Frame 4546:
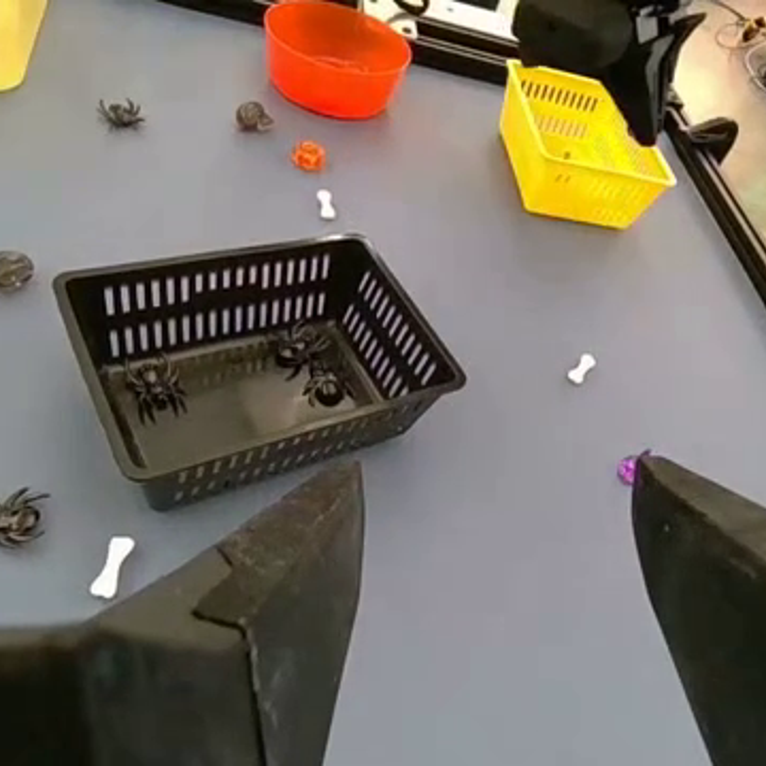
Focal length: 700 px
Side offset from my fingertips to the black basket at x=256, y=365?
Left 10.2 cm
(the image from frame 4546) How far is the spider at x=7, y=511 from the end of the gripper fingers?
Around 24.7 cm
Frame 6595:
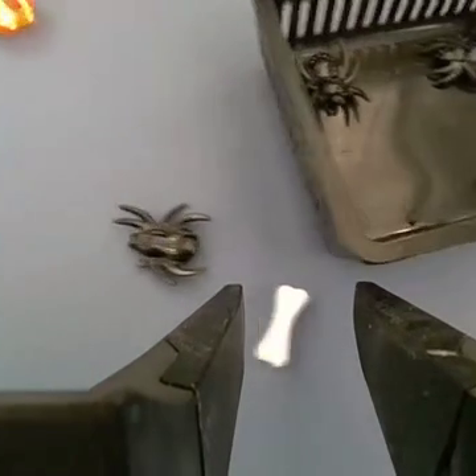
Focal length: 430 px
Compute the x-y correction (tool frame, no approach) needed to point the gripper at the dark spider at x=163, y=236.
Left 4.1 cm, up 0.6 cm
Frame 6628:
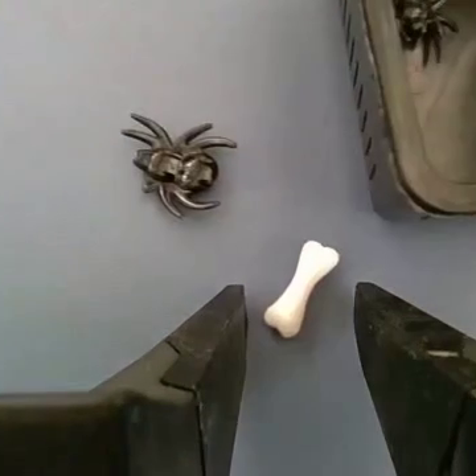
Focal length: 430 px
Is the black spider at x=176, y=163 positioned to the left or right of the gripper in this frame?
Left
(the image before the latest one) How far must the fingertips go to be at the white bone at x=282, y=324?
Around 2.9 cm
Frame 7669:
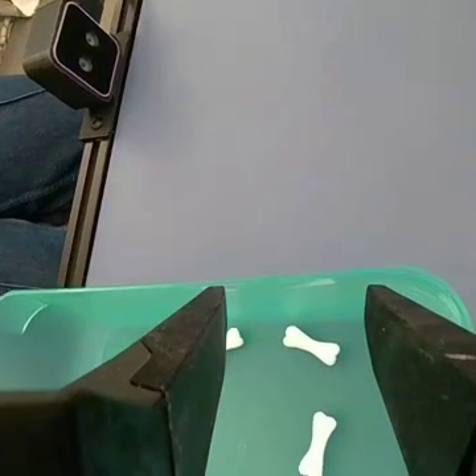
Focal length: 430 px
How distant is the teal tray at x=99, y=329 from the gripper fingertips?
Around 15.3 cm
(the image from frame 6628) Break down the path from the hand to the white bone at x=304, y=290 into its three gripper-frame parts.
Right 0.2 cm, up 0.4 cm, forward 0.4 cm
